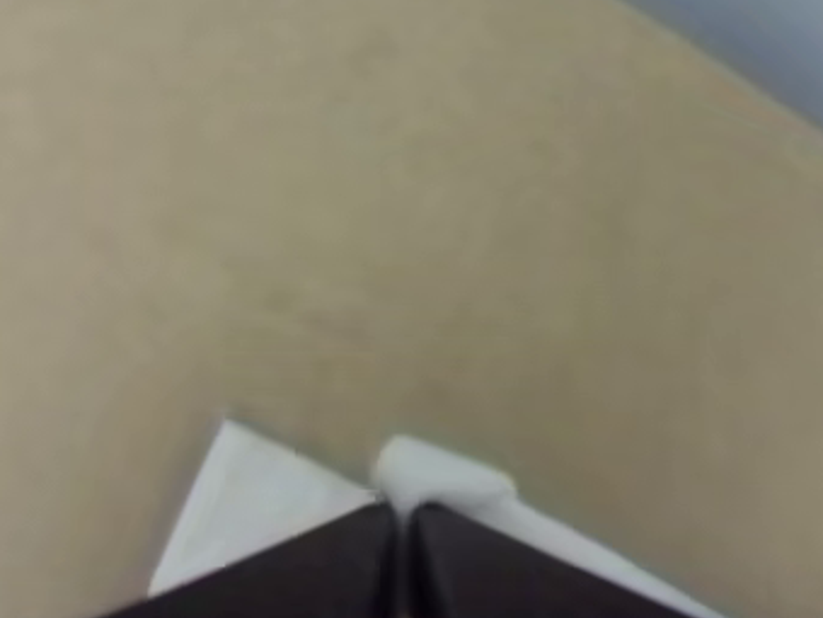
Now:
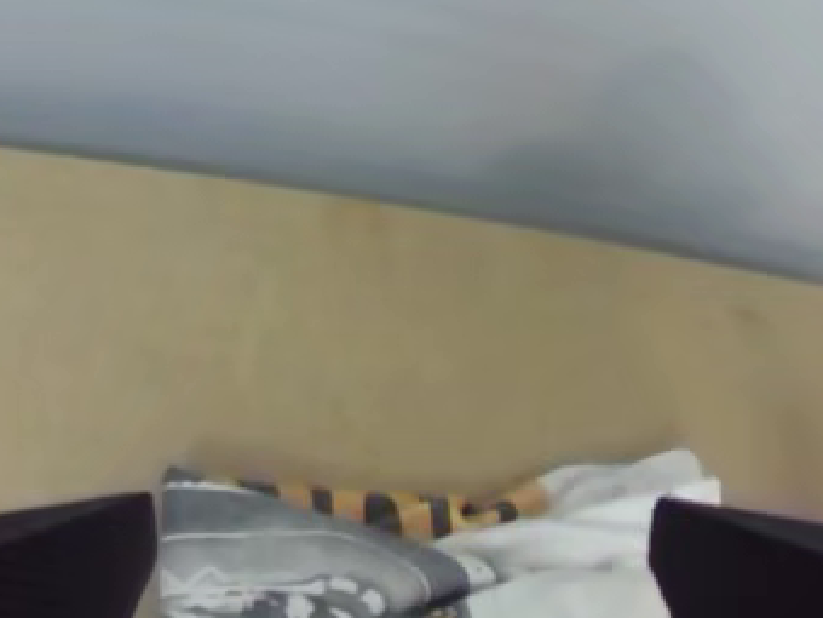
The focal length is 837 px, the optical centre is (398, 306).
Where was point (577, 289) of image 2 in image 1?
out of view
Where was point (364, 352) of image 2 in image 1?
out of view
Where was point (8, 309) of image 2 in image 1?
[673, 268]
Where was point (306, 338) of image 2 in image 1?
out of view
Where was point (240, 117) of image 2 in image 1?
out of view
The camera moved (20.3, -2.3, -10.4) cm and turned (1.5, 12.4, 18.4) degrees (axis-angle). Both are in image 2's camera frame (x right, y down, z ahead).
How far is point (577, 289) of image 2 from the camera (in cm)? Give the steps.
In image 1: out of view, so can't triangulate
Depth by eye ~ 51.0 cm
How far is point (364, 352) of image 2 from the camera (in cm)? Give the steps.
In image 1: out of view, so can't triangulate
Depth by eye ~ 43.0 cm
